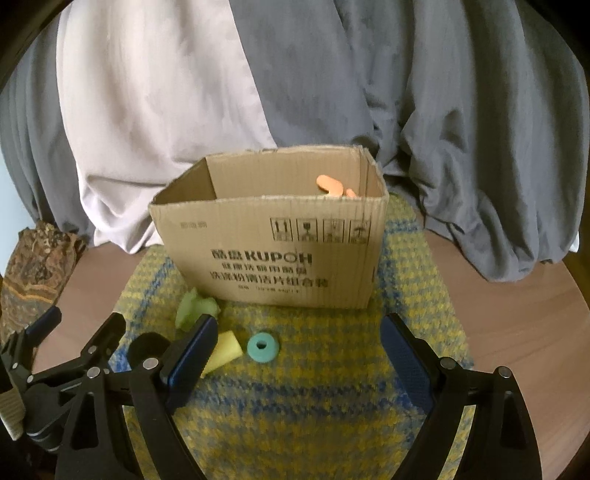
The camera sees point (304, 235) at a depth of 0.190 metres.
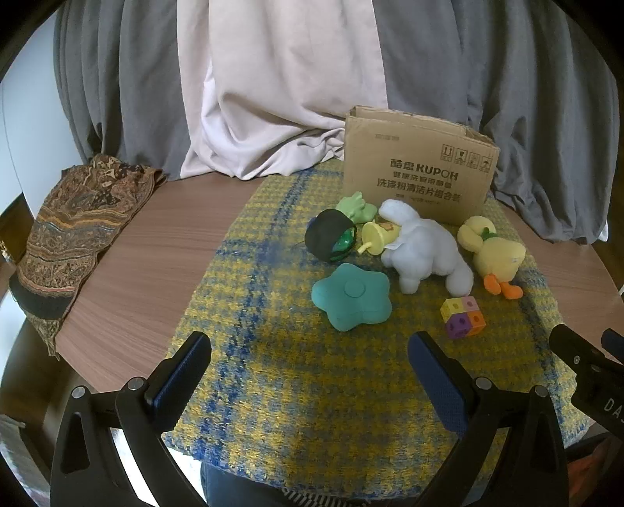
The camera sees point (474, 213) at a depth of 0.312 metres.
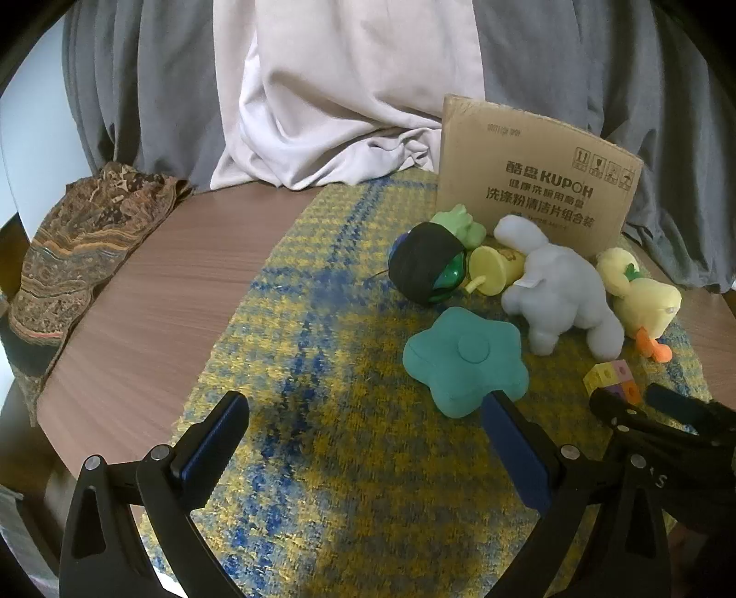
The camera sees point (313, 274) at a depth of 0.254 metres.
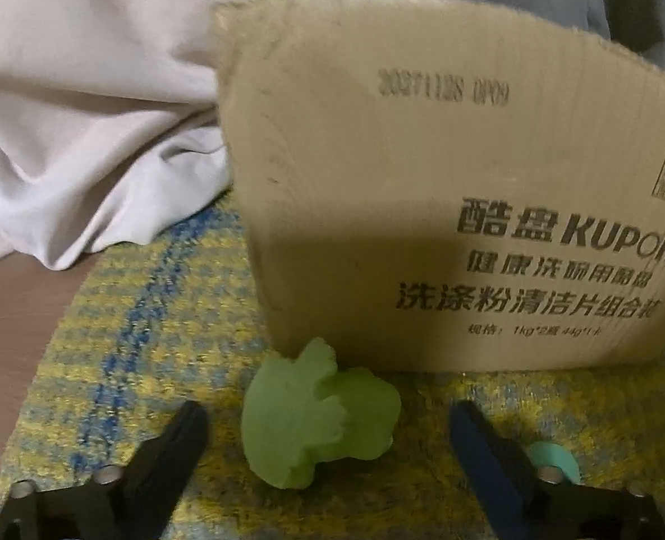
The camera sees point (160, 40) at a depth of 0.220 metres.
